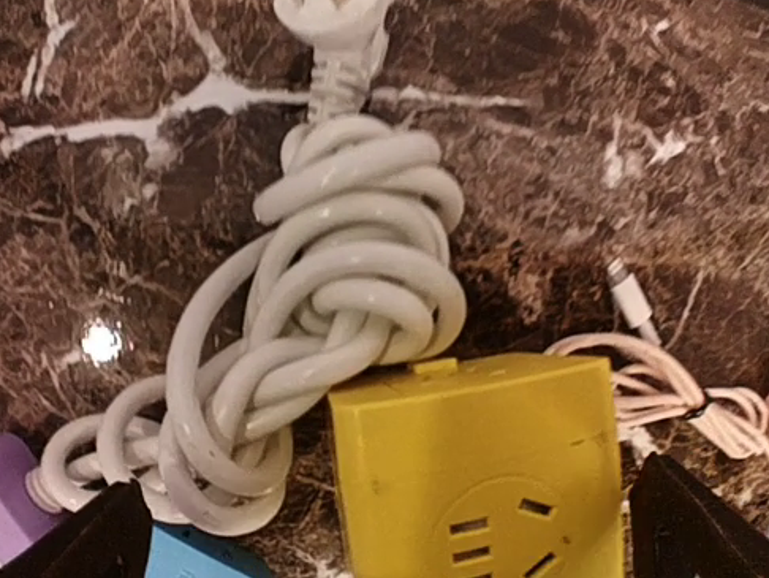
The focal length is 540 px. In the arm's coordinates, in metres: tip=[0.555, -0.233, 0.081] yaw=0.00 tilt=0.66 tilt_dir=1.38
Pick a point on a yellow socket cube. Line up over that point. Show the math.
Yellow socket cube: pixel (477, 480)
Spot straight below the gripper: (373, 516)
Error right in the image ≈ 0.020 m
Error up in the image ≈ 0.006 m
Image right, in the arm's axes = (cos(yaw), sin(yaw)) = (cos(0.00), sin(0.00)) = (1.000, 0.000)
Image up, in the arm's axes = (-sin(yaw), cos(yaw)) = (0.000, 1.000)
Move = error right × image right + error up × image up = 0.020 × (1.000, 0.000) + 0.006 × (0.000, 1.000) = (0.020, 0.006) m
New position = tip + move = (0.555, -0.233) + (0.020, 0.006) = (0.575, -0.227) m
Length of the move = √(0.020² + 0.006²) = 0.021 m
Already lined up (within 0.02 m)? 0.021 ≥ 0.02, so no
